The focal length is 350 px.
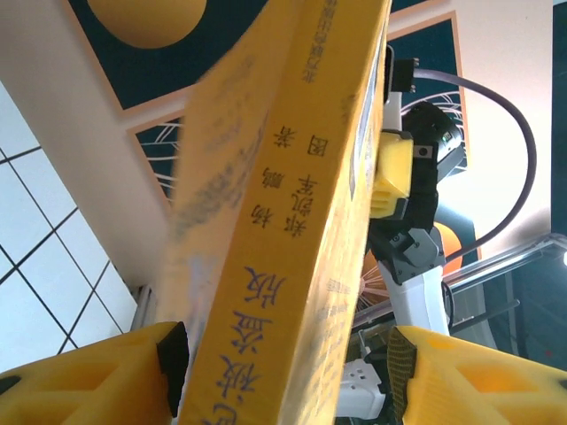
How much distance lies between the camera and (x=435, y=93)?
680 millimetres

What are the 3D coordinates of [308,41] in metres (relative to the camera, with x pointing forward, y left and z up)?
(0.077, -0.006, 0.038)

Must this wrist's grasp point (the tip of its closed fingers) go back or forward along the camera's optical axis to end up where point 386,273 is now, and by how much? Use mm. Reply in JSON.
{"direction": "forward", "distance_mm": 298}

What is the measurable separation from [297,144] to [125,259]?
682mm

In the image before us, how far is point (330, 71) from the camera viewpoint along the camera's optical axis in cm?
7.5

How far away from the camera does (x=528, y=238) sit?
88.9 centimetres

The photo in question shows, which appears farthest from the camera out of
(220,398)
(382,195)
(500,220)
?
(500,220)

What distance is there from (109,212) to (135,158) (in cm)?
11.2

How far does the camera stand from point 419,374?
0.08 metres

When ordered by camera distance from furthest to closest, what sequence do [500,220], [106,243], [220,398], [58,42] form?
[500,220], [106,243], [58,42], [220,398]

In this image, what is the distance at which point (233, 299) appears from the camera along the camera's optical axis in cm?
6.4

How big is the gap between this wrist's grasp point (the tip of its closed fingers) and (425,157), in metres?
0.22

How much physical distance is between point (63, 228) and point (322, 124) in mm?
515

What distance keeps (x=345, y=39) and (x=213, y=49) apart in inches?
23.01

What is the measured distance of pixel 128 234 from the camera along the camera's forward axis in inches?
25.90

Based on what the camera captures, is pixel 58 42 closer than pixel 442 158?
No

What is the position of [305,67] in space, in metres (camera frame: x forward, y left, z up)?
(0.075, -0.005, 0.032)

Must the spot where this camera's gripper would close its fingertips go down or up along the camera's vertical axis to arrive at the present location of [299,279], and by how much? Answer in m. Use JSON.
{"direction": "up", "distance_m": 0.022}

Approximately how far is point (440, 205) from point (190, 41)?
609mm

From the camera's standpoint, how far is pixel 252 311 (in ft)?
0.21

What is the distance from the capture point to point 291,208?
0.07m

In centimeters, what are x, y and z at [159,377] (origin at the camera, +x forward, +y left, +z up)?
(7.5, 2.6, -3.5)

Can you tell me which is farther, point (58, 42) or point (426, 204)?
point (58, 42)

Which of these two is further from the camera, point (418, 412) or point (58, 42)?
point (58, 42)

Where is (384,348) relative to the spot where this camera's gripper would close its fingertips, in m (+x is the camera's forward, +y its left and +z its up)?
(0.423, -0.150, -0.164)

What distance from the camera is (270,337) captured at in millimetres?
62

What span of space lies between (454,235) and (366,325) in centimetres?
34.3
